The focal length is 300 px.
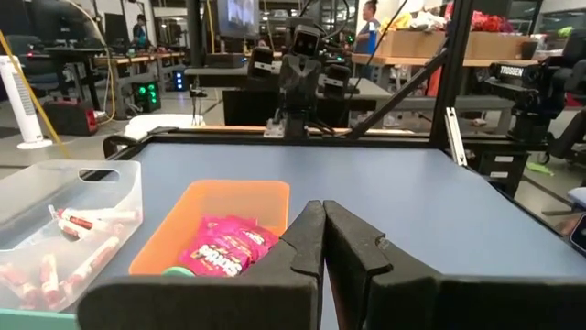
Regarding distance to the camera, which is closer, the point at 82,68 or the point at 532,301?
the point at 532,301

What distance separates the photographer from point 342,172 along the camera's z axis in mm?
599

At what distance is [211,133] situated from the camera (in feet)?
2.613

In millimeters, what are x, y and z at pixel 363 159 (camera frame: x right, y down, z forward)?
(154, -20, 676)

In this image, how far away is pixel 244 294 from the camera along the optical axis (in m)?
0.034

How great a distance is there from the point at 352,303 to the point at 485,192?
0.555 meters

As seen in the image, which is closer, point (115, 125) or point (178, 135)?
point (178, 135)

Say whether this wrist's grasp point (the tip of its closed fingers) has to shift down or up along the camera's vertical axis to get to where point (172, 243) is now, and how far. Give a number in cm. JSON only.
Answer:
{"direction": "down", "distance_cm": 5.9}

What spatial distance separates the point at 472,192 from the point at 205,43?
1.065 meters

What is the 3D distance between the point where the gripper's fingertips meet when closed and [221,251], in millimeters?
238

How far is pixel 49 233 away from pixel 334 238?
1.458 ft

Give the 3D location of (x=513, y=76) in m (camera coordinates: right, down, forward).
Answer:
(0.559, -0.234, 0.753)

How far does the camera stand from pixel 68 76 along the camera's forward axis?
413.2 centimetres

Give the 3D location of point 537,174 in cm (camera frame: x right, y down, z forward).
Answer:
(231.8, 6.5, 280.4)

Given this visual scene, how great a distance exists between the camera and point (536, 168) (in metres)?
2.874

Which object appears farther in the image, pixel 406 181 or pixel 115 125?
pixel 115 125

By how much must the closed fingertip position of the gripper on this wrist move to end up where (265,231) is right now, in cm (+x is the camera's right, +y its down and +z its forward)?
(-4.9, 6.2, 27.1)

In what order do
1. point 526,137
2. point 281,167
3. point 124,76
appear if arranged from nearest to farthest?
point 281,167 → point 526,137 → point 124,76

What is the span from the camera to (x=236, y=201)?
15.78 inches

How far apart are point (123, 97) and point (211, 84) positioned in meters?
4.147

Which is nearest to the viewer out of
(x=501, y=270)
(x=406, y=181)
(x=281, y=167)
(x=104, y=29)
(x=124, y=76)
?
(x=501, y=270)

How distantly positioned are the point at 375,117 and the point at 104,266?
630 millimetres

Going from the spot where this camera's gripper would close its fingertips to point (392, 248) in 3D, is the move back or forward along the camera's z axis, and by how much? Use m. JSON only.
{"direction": "back", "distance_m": 0.041}

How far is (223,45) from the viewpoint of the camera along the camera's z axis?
3.827 ft

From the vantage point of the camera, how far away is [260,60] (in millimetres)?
553

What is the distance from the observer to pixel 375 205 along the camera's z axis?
475 mm

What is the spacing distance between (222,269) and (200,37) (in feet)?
3.548
